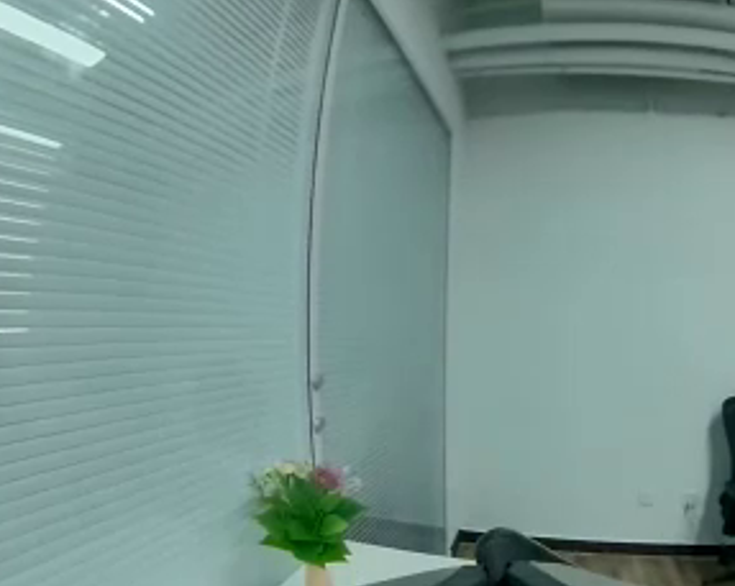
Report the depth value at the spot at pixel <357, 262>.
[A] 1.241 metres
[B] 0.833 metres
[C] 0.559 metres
A
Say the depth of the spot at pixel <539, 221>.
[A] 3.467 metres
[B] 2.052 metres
B
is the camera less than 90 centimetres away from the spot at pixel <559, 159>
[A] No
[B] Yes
A
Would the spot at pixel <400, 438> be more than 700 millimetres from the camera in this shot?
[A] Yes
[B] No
A
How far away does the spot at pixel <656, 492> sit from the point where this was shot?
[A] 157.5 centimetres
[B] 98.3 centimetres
A
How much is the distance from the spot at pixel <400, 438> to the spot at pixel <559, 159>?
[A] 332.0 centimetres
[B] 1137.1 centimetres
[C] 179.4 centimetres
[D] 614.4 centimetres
C
